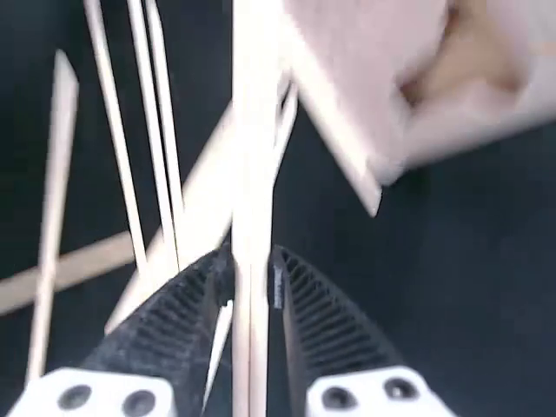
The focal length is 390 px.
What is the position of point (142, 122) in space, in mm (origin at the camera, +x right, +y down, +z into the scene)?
(-76, -46, 228)

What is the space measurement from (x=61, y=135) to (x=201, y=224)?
9.1cm

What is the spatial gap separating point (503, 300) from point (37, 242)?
0.995ft

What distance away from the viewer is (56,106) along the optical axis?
218 millimetres

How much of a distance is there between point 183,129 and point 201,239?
0.066 m

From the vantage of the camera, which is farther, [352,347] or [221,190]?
[221,190]

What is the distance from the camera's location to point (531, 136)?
0.978ft

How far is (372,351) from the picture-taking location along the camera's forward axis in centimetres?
8.8

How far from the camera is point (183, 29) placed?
23.5 centimetres

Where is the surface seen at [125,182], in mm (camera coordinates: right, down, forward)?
(-84, -11, 224)

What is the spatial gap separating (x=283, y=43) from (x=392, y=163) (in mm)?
105

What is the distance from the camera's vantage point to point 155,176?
0.228m

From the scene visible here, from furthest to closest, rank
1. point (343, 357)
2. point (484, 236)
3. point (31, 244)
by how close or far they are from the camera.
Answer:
1. point (484, 236)
2. point (31, 244)
3. point (343, 357)

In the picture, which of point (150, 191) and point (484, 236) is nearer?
point (150, 191)

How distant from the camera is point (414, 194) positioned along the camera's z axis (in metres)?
0.268

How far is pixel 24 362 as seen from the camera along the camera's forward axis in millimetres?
210

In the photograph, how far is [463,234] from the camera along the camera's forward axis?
10.92 inches

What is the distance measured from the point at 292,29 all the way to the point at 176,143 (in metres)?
0.103

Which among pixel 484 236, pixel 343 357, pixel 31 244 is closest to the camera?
pixel 343 357

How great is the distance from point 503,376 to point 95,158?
306 mm

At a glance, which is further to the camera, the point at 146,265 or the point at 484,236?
the point at 484,236

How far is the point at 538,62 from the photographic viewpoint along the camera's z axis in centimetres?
13.6

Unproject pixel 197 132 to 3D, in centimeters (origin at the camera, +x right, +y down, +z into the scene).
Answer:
(-4.5, -4.2, 23.4)
